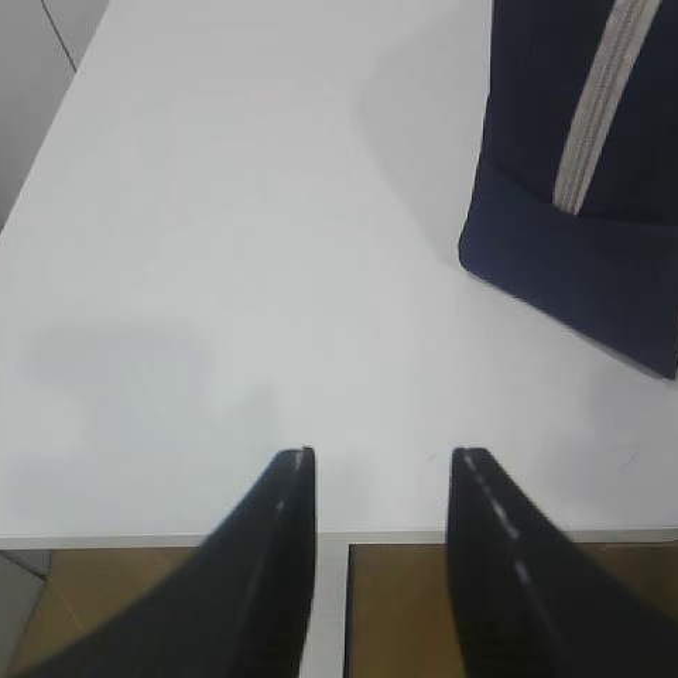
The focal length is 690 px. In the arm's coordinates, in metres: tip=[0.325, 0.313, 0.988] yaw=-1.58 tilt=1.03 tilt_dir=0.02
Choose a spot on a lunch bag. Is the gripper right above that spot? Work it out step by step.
Lunch bag: at (623, 185)
Where the gripper would land: below the image
Offset right in the image ~ 0.087 m
Offset up in the image ~ 0.150 m
Image right, in the arm's axes = (cos(yaw), sin(yaw)) = (cos(-1.58), sin(-1.58)) = (-0.009, -1.000)
Image up, in the arm's axes = (-sin(yaw), cos(yaw)) = (1.000, -0.009)
Move = offset right * image right + offset up * image up = 0.087 * (-0.009, -1.000) + 0.150 * (1.000, -0.009) = (0.149, -0.088) m
Goal = tip + move = (0.325, 0.313) + (0.149, -0.088) = (0.474, 0.225) m
Length of the move = sqrt(0.149**2 + (-0.088)**2) = 0.173 m
Lined up (within 0.02 m)? 0.173 >= 0.02, so no
